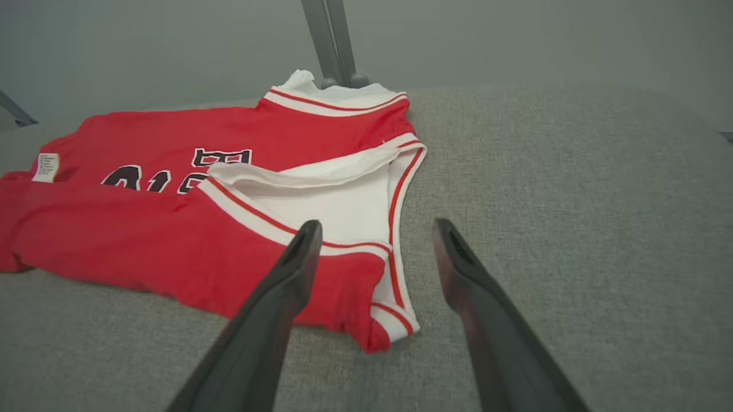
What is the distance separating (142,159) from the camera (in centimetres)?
26.1

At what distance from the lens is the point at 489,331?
65mm

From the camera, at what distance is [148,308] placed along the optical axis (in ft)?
0.56

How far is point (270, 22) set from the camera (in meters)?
0.48

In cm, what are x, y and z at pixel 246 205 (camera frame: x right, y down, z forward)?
(-8.1, 0.1, 19.0)

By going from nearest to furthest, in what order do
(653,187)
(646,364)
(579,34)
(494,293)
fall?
(494,293) < (646,364) < (653,187) < (579,34)

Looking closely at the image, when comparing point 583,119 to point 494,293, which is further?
point 583,119

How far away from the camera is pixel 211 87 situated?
59.0 cm

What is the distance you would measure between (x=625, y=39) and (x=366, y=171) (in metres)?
0.54

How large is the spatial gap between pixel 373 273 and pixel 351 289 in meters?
0.01

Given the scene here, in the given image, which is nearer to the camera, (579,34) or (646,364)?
(646,364)

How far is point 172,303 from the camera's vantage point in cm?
17.1

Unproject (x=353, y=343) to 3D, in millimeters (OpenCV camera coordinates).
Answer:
(-7, 72, 145)

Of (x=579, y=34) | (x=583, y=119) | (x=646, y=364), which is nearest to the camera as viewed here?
(x=646, y=364)

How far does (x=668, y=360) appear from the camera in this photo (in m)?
0.12

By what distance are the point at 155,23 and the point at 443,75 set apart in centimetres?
54.2

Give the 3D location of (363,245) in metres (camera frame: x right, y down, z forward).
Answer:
(-0.002, 0.025, 0.170)

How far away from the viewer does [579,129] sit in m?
0.22

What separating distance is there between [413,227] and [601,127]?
181mm

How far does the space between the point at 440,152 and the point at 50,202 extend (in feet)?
1.07

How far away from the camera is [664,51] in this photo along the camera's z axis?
442 mm

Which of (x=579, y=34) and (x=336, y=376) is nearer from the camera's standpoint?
(x=336, y=376)

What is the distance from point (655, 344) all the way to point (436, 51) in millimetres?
500
